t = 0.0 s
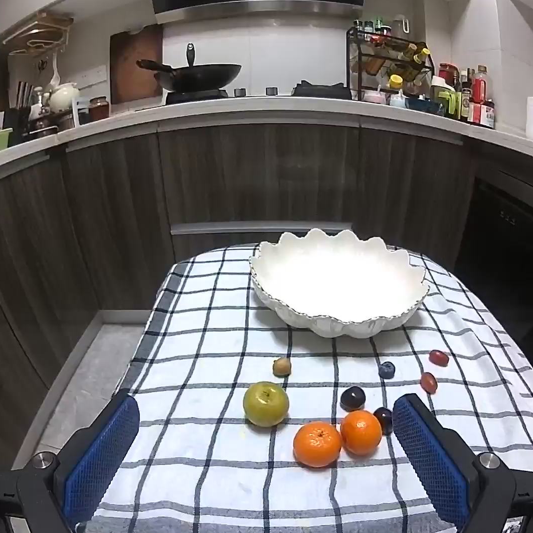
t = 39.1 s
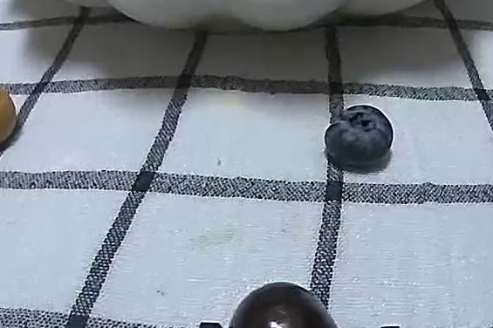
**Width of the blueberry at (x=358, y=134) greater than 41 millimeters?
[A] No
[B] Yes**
A

